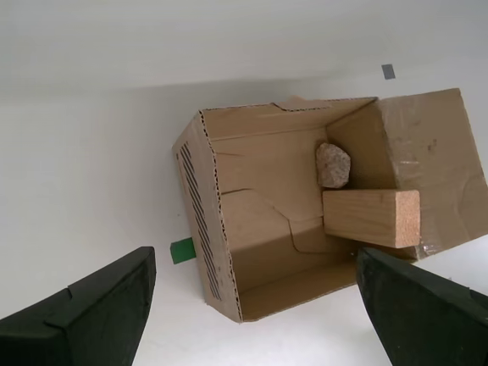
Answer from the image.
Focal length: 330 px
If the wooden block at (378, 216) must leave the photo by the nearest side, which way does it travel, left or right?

right

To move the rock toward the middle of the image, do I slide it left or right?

left

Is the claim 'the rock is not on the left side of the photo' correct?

yes

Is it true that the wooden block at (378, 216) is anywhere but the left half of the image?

yes

